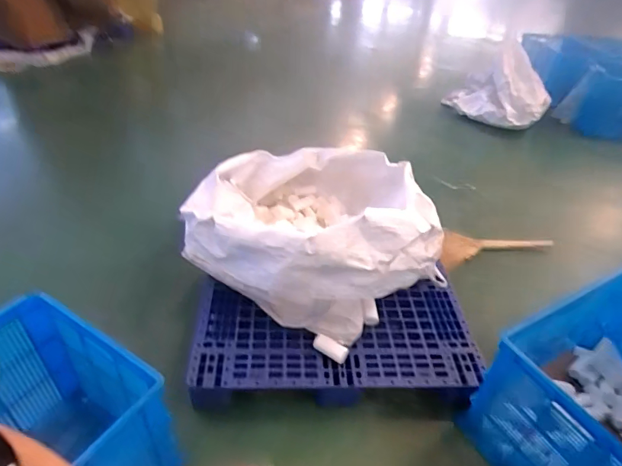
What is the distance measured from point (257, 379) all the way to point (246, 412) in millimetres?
201

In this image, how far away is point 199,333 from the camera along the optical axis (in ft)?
5.29

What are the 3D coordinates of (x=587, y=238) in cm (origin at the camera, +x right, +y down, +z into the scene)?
(153.1, 2.8, 235.9)

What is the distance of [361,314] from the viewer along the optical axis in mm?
1582

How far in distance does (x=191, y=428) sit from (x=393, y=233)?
3.319 feet

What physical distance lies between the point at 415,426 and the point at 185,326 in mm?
1643

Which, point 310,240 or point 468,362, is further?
point 468,362

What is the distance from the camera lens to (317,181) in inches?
83.35

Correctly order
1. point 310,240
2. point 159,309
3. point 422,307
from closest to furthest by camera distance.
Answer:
point 310,240
point 422,307
point 159,309

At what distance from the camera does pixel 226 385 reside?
4.774ft

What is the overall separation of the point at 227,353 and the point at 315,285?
42.0 cm

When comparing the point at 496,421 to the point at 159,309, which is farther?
the point at 159,309

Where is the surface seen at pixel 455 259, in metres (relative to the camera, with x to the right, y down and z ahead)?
(0.736, 0.137, 2.176)

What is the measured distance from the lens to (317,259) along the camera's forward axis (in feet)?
4.64

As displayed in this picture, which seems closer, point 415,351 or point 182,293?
point 415,351

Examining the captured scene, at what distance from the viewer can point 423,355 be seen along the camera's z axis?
5.217 ft

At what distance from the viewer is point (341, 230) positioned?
1400 mm

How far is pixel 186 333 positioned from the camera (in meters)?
2.61

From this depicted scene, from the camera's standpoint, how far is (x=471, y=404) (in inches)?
56.96

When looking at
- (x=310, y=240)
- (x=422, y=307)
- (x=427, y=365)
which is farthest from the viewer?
(x=422, y=307)

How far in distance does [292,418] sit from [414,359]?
496 millimetres

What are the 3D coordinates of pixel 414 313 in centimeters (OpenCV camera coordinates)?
(42.7, 33.0, 175.2)

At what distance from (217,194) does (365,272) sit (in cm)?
72.4
